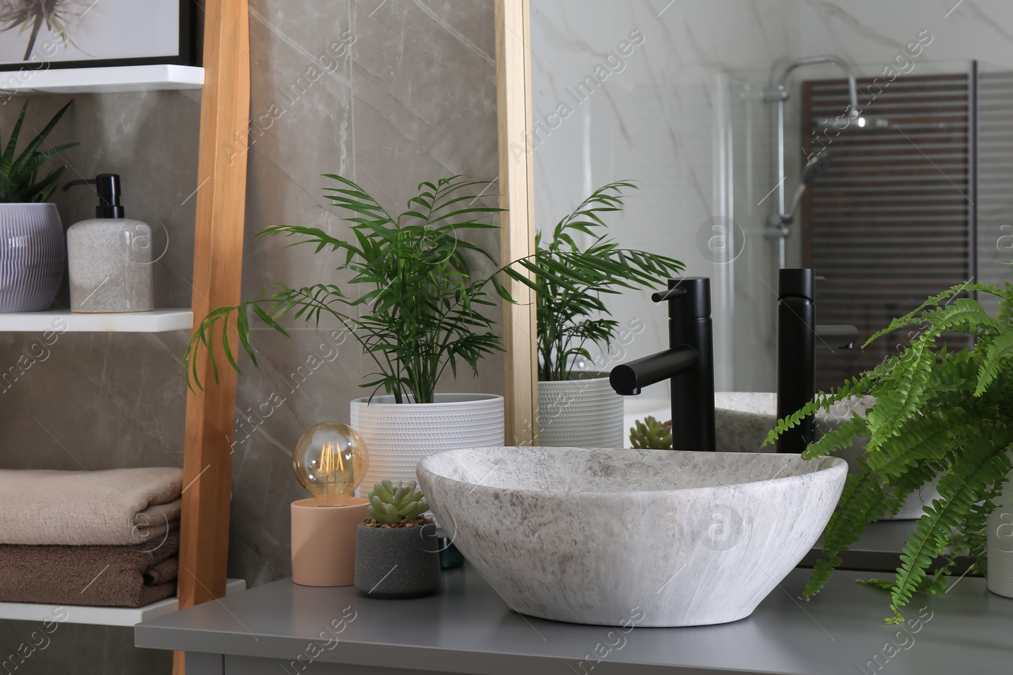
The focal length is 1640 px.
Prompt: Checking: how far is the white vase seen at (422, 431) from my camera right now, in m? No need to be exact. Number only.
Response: 1.8

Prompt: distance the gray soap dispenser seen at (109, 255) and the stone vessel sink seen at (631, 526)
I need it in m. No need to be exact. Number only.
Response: 0.9

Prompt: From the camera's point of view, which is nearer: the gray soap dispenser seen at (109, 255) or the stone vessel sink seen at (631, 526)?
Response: stone vessel sink

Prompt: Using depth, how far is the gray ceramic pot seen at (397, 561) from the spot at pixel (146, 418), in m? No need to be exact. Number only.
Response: 0.7

